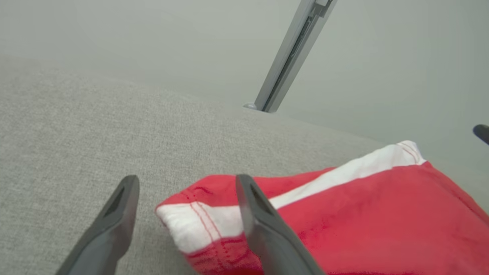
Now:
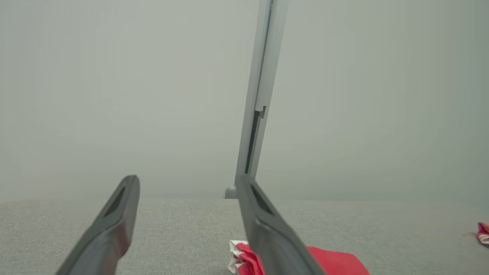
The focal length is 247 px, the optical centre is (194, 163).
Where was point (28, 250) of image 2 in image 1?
out of view
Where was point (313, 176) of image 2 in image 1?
[351, 112]
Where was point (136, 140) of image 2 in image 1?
[144, 10]
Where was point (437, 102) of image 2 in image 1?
out of view
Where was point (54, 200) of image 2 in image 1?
[13, 55]
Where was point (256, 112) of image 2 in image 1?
[315, 7]
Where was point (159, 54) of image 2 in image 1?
out of view
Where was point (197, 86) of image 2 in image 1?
out of view
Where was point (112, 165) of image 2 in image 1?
[108, 42]
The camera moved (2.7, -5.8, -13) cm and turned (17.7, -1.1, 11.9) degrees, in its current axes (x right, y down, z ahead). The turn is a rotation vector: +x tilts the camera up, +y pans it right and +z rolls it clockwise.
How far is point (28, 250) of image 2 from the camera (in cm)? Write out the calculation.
Same point in image 1: out of view, so can't triangulate
Estimated depth ≈ 31.5 cm
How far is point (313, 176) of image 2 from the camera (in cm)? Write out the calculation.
Same point in image 1: (351, 112)
Lens distortion: small
Without the rotation = (351, 112) rotated by (-17.7, 1.1, -11.9) degrees = (346, 157)
Shift in x = 346 - 313 = 33 px
Pixels from centre = 346 - 194 = 152 px
Depth = (focal length · move right - pixels from centre · move ahead) / shift = (247 · 2.7 - 152 · (-13)) / 33 = (666.9 - (-1976)) / 33 = 2642.9 / 33 = 80.1 cm
